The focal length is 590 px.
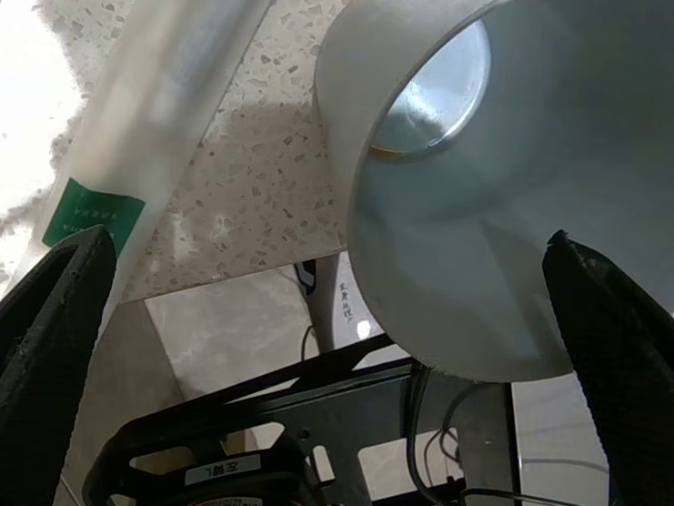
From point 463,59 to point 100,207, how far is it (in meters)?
0.13

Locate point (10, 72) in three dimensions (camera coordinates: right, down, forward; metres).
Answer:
(-0.106, -0.059, 0.184)

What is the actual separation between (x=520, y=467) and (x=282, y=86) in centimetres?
24.3

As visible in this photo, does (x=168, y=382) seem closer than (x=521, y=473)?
No

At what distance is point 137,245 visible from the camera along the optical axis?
209 mm

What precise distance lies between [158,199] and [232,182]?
2.8cm

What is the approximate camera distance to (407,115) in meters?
0.21

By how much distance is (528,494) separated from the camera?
33.4 centimetres

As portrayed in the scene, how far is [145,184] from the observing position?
0.648ft

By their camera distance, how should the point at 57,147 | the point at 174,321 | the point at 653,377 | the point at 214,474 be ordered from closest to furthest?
the point at 653,377 < the point at 57,147 < the point at 214,474 < the point at 174,321

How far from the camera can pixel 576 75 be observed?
15.7cm

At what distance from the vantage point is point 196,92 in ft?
0.61

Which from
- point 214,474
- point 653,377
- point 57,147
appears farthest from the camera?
point 214,474

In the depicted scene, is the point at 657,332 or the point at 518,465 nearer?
the point at 657,332

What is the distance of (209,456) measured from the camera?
0.988 ft

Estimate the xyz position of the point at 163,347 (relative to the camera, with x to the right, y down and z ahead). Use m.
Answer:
(-0.430, 0.231, 1.403)

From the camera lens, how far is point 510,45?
0.609 ft

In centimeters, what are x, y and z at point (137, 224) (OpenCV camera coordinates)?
(-7.1, -1.0, 20.4)

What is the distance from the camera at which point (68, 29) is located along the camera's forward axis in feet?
0.59

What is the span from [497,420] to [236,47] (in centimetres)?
23.5

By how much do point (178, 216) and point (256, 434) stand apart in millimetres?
139

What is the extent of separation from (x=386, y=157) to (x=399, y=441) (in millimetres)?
174

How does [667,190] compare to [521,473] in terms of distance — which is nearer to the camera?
[667,190]
